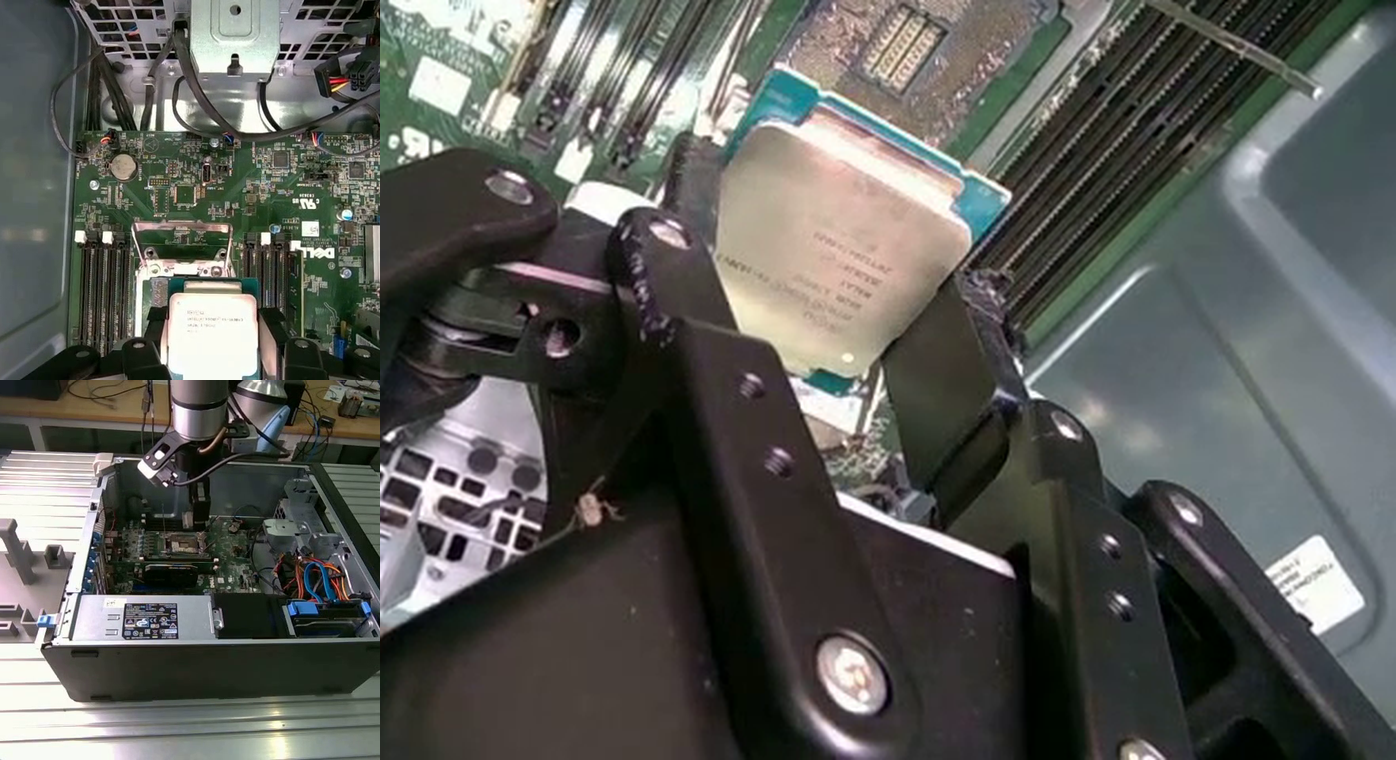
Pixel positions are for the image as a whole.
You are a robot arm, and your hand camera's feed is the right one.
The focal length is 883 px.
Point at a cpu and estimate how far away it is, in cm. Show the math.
Pixel: (843, 268)
Edge pixels: (721, 178), (930, 298)
Apparent span = √((930 - 721)² + (298 - 178)²) = 241 px
Physical span ≈ 4.2 cm
Distance = focal length × physical span / apparent span = 883 × 4.2 / 241 = 15.4 cm
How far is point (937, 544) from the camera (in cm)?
9.2
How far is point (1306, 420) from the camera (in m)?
0.180
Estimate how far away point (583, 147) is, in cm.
21.8
